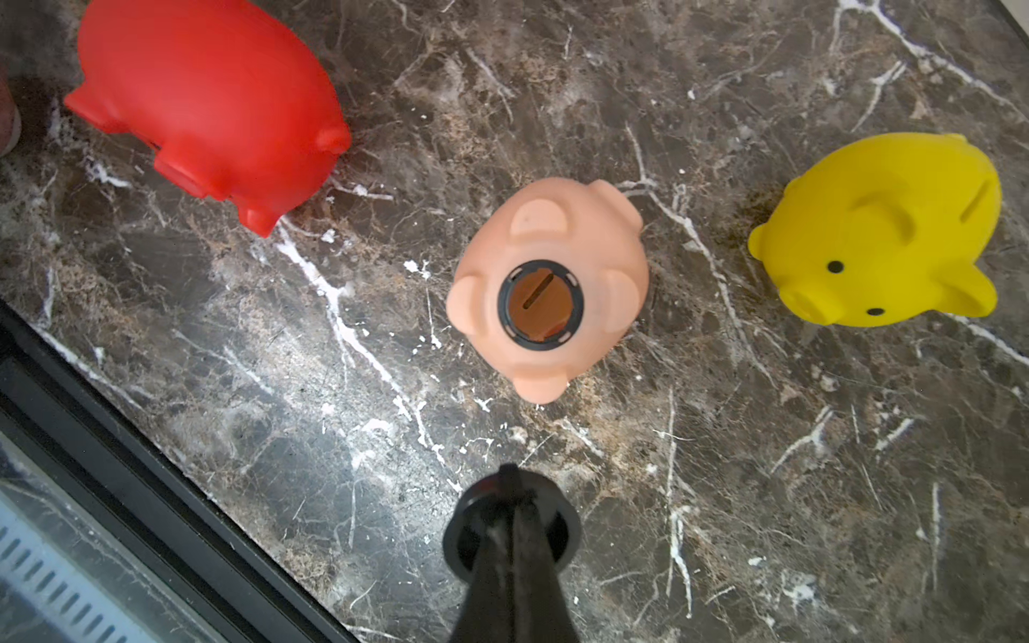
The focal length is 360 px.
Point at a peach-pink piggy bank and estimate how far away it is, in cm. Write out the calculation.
Position in the image: (544, 300)
Edge pixels: (478, 351), (631, 205)
Apparent size = sqrt((631 - 478)^2 + (351 - 205)^2) = 211 px
Physical size: about 11.1 cm
Depth = focal length * physical size / apparent size = 360 * 11.1 / 211 = 18.9 cm
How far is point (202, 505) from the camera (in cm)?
26.2
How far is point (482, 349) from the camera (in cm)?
19.0
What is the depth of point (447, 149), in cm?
27.2
